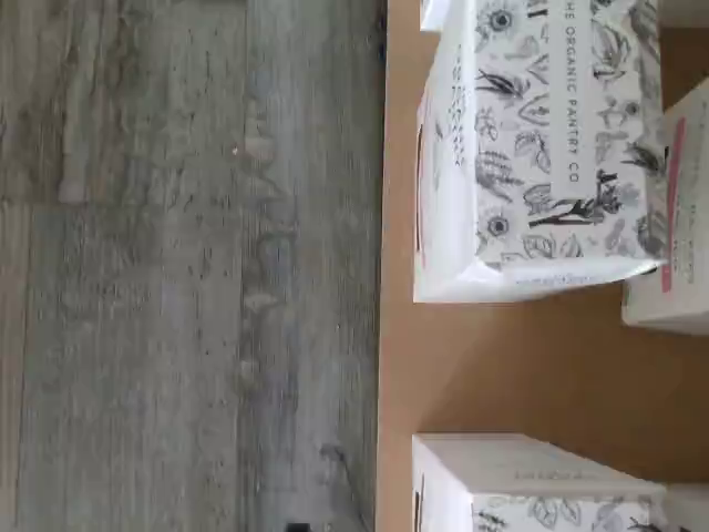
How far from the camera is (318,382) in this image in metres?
0.46

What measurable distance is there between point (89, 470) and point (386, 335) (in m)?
0.23

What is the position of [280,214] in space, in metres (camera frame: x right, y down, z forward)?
(-0.059, -0.045, 0.469)

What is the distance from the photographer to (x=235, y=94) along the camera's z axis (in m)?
0.48

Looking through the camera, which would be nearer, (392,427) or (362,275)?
(392,427)

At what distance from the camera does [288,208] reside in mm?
470

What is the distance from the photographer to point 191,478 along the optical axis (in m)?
0.46

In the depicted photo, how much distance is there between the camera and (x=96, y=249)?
46.8 cm

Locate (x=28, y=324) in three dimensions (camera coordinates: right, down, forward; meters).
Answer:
(-0.231, 0.032, 0.462)

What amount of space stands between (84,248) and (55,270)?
25 mm

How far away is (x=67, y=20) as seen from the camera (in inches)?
18.91

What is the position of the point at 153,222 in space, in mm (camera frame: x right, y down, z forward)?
(-148, -39, 470)

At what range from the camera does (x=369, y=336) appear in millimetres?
463

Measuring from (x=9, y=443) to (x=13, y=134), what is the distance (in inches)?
8.42

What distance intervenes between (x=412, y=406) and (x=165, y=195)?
22.8 cm

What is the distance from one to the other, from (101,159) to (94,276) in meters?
0.08

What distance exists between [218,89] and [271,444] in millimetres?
252

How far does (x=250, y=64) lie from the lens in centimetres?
47.8

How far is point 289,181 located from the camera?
0.47 metres

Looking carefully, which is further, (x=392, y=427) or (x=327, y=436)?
(x=327, y=436)

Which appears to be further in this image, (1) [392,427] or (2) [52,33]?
(2) [52,33]
